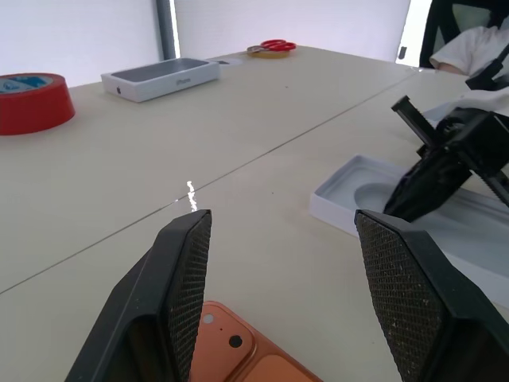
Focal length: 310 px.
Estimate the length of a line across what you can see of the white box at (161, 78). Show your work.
Actual size ≈ 20.3 cm
Opposite edges: (106, 91), (219, 66)
Size in the image = √((219 - 106)² + (91 - 66)²) = 116 px
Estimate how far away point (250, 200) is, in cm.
27.6
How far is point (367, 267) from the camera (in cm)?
9.6
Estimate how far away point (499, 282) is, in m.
0.19
